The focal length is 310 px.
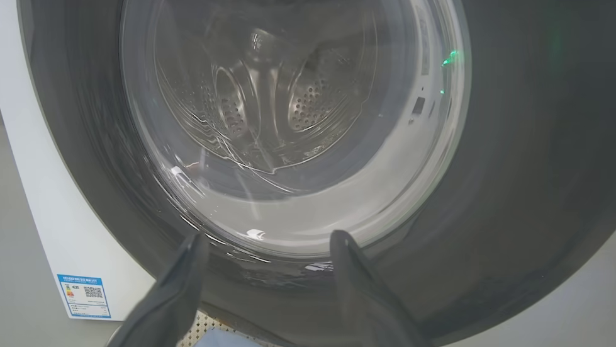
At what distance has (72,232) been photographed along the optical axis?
395mm

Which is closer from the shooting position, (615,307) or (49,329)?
(49,329)

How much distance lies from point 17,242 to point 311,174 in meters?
0.686

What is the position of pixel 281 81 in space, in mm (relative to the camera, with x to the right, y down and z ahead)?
(-34, -116, 400)

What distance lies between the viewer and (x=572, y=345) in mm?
735

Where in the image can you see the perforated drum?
(264,93)

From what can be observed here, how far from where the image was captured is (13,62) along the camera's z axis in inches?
11.15

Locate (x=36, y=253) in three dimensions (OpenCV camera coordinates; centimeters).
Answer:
(-57.9, 17.0, 59.0)

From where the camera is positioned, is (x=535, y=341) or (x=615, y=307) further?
(x=615, y=307)

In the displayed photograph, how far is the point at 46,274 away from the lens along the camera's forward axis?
55.6 cm

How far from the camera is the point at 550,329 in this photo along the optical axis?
2.525ft

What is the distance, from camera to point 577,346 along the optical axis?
0.736m

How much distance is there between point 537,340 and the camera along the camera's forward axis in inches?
28.57

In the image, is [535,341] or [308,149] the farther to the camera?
[535,341]

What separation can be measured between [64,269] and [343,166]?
1.457 feet

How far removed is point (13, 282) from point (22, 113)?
0.436 metres

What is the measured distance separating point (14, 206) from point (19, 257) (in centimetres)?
20.3

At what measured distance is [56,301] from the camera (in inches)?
20.32
